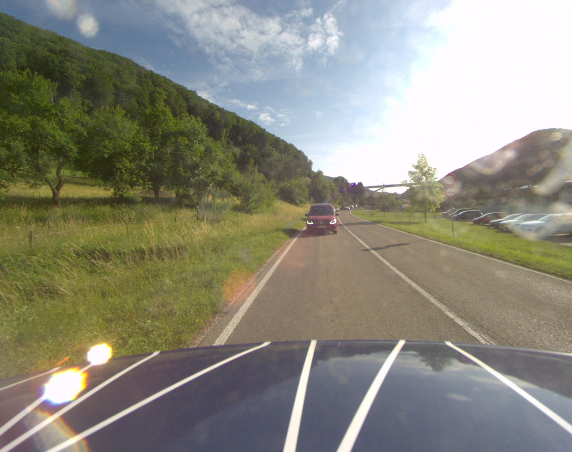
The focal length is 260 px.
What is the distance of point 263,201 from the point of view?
2784 centimetres

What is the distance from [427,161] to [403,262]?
2492 centimetres

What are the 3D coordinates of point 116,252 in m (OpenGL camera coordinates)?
(-4.87, -0.75, -8.30)

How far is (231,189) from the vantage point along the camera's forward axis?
2601 centimetres

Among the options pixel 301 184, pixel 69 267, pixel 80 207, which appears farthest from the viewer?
pixel 301 184

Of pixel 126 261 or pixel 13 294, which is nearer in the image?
pixel 13 294

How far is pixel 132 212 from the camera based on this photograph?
16.5m

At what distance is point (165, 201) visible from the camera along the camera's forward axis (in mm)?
23181

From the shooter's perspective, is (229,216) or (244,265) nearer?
(244,265)

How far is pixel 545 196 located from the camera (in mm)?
40441

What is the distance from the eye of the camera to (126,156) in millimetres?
17390

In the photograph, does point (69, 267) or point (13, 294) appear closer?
point (13, 294)

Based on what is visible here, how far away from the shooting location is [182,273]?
7.09 metres

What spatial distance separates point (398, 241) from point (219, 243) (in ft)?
25.3

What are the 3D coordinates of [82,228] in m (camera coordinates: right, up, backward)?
(-8.72, -0.04, -12.48)

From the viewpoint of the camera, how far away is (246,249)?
1002 cm

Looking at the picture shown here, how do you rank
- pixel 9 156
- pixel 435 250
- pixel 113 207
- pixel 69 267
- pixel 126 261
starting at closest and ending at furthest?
pixel 69 267 → pixel 126 261 → pixel 435 250 → pixel 113 207 → pixel 9 156

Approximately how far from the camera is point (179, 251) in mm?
8675

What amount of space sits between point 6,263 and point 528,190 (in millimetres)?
63039

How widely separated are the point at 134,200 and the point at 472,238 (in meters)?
20.0

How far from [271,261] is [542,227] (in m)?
21.4

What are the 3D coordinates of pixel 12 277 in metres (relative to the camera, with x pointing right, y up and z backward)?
(-5.76, -1.06, -6.36)

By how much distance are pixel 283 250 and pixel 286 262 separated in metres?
2.52
